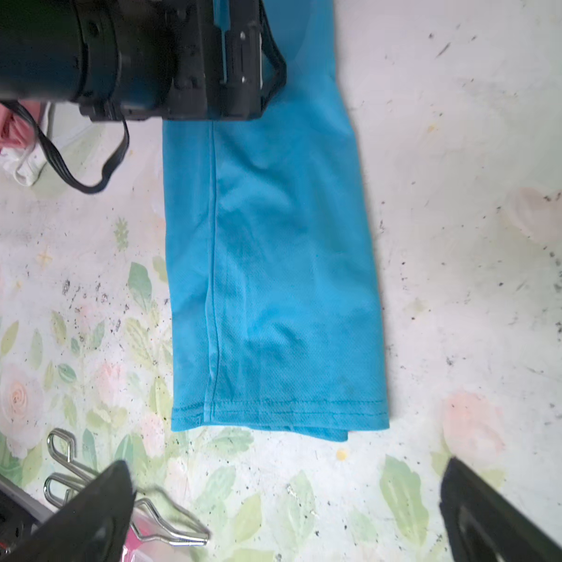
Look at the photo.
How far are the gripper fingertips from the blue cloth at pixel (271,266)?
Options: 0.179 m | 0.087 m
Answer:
0.179 m
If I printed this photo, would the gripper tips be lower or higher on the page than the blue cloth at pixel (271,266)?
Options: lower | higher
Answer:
lower
